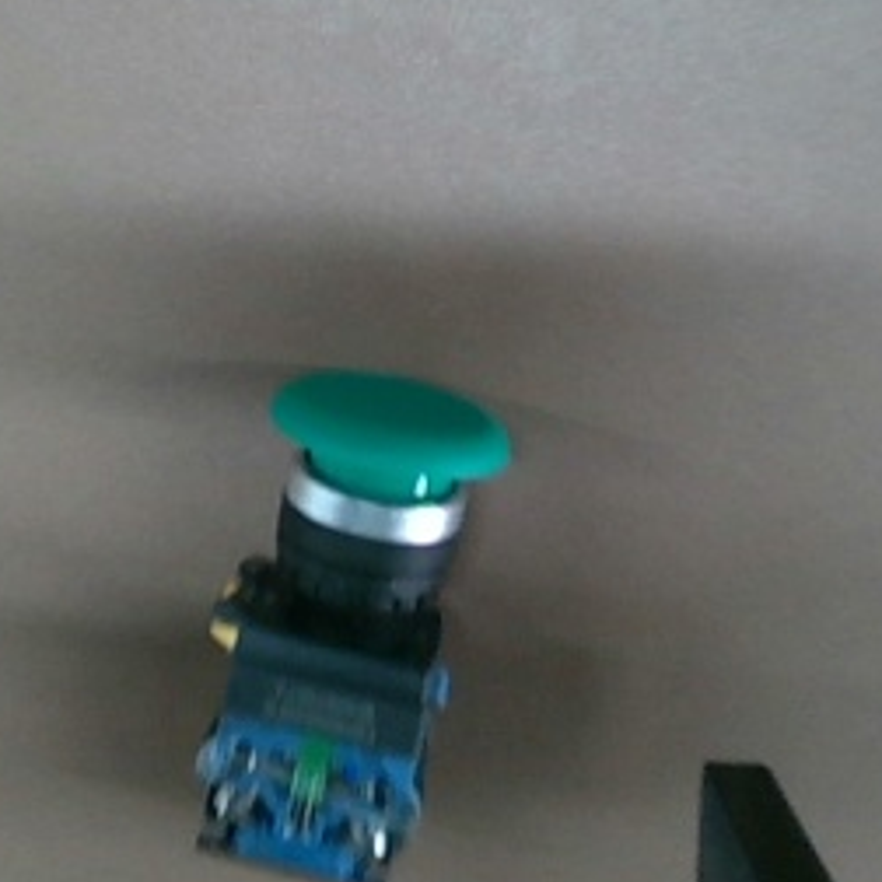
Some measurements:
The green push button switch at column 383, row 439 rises 3.0 cm from the work surface.
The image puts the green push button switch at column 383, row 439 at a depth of 20.8 cm.
